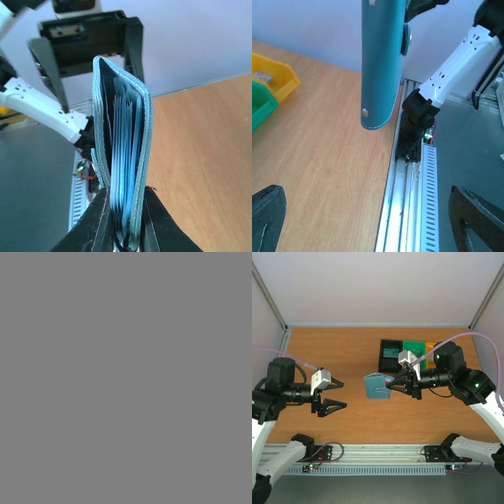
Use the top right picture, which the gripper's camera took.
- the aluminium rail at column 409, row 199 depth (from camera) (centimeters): 48.9
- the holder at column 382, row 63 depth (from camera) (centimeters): 13.1
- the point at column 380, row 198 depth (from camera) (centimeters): 47.5
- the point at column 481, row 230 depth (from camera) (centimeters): 7.3
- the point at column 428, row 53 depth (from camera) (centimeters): 77.0
